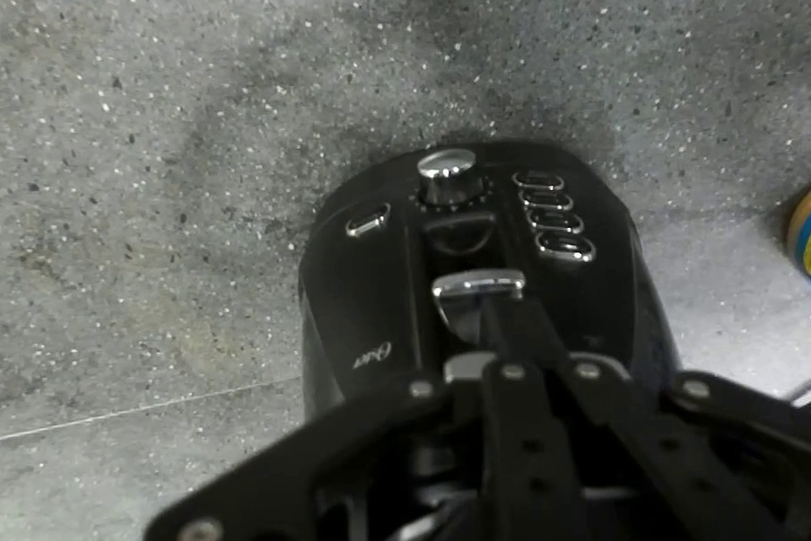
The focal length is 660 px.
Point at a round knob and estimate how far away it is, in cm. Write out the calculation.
Pixel: (450, 178)
Endpoints: (421, 182), (478, 173)
Span in pixels = √((478 − 421)² + (182 − 173)²) = 58 px
Actual span ≈ 2.2 cm
Depth = focal length × actual span ÷ span in pixels = 660 × 2.2 ÷ 58 = 25.0 cm
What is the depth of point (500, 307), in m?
0.161
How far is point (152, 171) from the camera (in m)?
0.322
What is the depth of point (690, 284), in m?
0.367
